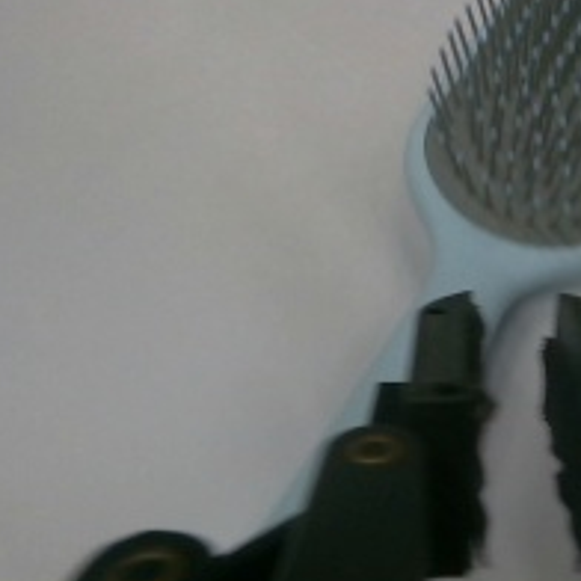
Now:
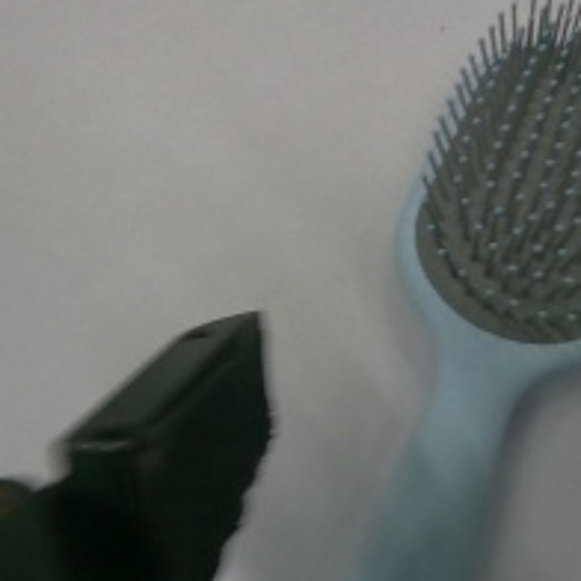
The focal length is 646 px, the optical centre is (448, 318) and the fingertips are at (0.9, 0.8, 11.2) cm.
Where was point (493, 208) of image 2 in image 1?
[503, 109]
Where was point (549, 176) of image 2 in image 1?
[562, 81]
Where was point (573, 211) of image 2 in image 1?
out of view
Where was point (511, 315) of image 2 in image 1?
[512, 216]
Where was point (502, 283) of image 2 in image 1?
[504, 182]
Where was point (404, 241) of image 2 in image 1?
[413, 145]
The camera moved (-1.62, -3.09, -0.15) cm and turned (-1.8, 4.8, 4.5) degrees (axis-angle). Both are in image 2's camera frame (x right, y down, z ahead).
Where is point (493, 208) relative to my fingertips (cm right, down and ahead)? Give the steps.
Match in image 1: (503, 109)
Lens distortion: small
With the camera's turn undone = (503, 109) rotated by (1.8, -4.8, -4.5) degrees = (432, 85)
Disparity in y = 85 − 208 = -123 px
Pixels from centre = 85 − 318 = -233 px
Depth = (focal length × move down − pixels from centre × move ahead) ÷ disparity = (646 × (-3.09) − (-233) × (-0.15)) ÷ (-123) = (-1996.14 − 34.95) ÷ (-123) = -2031.09 ÷ (-123) = 16.5 cm
Right of the camera = (x − centre x) × depth ÷ focal length = (493 − 448) × 16.5 ÷ 646 = 1.1 cm
Down from the camera = (y − centre y) × depth ÷ focal length = (208 − 318) × 16.5 ÷ 646 = -2.8 cm
From the fingertips = (right, down, depth) − fingertips = (1.1, -2.8, 16.5) − (0.9, 0.8, 11.2) = (0.2, -3.6, 5.3) cm
Is that point where the fingertips would close? no
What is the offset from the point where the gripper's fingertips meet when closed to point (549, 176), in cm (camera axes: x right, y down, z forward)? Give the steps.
Match in image 1: (562, 81)
Lens distortion: small
With the camera's turn undone = (562, 81) rotated by (1.8, -4.8, -4.5) degrees = (488, 54)
Disparity in y = 54 − 176 = -122 px
Pixels from centre = 54 − 318 = -264 px
Depth = (focal length × move down − pixels from centre × move ahead) ÷ disparity = (646 × (-3.09) − (-264) × (-0.15)) ÷ (-122) = (-1996.14 − 39.6) ÷ (-122) = -2035.74 ÷ (-122) = 16.7 cm
Right of the camera = (x − centre x) × depth ÷ focal length = (549 − 448) × 16.7 ÷ 646 = 2.6 cm
Down from the camera = (y − centre y) × depth ÷ focal length = (176 − 318) × 16.7 ÷ 646 = -3.7 cm
From the fingertips = (right, down, depth) − fingertips = (2.6, -3.7, 16.7) − (0.9, 0.8, 11.2) = (1.7, -4.5, 5.5) cm
Is that point where the fingertips would close? no
